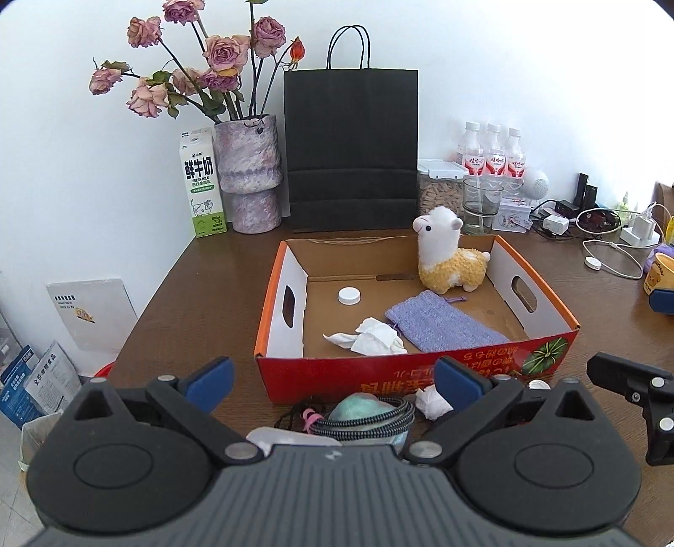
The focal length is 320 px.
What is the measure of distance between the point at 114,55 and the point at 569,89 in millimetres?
1180

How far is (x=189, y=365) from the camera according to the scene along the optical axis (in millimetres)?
340

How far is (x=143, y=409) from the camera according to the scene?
0.079 meters

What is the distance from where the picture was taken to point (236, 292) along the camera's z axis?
18.37 inches

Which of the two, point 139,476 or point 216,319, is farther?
point 216,319

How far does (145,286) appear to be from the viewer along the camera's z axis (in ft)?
2.743

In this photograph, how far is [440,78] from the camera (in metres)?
0.570

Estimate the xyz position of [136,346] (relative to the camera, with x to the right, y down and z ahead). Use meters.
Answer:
(-0.272, 0.089, 0.364)

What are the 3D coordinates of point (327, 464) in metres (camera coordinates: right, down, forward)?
(-0.001, 0.036, 0.055)

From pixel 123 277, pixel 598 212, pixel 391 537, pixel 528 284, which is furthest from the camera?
pixel 123 277

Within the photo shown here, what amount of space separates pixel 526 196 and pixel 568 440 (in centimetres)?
80.0

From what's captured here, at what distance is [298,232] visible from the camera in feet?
2.104

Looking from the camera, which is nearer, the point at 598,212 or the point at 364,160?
the point at 364,160

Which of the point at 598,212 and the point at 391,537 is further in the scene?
the point at 598,212

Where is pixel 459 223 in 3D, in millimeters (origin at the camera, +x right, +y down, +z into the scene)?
(160, -75, 376)

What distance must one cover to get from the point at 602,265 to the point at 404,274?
46.9cm

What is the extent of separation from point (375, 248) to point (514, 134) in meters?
0.507

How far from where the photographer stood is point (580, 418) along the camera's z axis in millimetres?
65

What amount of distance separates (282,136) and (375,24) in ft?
1.091

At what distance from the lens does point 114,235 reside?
2.424 feet

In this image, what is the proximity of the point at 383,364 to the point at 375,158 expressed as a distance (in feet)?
1.439

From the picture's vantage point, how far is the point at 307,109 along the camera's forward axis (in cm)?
52.0

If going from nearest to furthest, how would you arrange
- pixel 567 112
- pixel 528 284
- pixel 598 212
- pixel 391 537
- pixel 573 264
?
pixel 391 537, pixel 528 284, pixel 573 264, pixel 567 112, pixel 598 212
